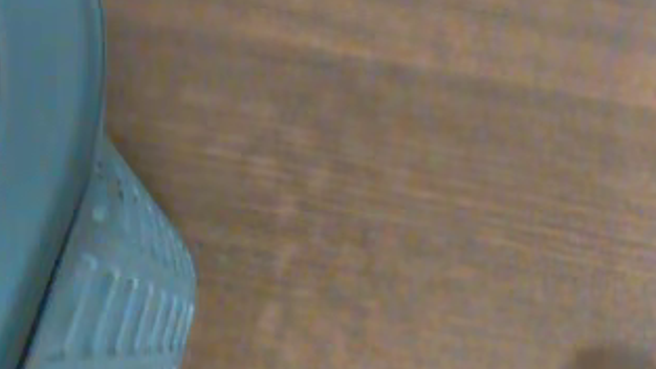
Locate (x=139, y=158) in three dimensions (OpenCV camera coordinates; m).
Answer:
(-0.114, -0.016, 0.423)

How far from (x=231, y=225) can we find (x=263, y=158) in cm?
4.5

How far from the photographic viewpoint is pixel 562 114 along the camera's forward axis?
0.408 m

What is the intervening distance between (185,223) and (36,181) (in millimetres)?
283

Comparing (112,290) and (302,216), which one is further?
(302,216)

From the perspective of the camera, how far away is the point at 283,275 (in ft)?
1.302

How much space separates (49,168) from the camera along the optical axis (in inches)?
5.11

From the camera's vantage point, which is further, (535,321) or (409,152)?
(409,152)

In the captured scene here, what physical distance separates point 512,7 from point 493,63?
42 millimetres

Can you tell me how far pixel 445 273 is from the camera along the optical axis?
15.33 inches

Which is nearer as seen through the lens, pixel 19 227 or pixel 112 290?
pixel 19 227

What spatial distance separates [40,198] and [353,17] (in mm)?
333

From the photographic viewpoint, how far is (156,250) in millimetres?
283

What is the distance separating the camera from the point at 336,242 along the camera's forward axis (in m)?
0.400

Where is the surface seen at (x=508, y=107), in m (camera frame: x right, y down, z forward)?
(0.111, -0.047, 0.412)

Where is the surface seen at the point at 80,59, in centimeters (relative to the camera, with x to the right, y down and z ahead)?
(-4.7, -2.4, 13.4)

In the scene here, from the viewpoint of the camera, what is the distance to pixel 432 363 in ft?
1.238

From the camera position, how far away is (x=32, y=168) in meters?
0.130

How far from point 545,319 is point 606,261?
0.050 meters

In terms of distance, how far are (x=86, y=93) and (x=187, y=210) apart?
0.929 feet

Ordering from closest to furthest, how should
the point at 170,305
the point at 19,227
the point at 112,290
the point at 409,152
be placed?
the point at 19,227 < the point at 112,290 < the point at 170,305 < the point at 409,152

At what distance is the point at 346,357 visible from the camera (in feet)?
1.253

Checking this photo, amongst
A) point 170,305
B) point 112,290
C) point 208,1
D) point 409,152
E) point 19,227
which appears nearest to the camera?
point 19,227
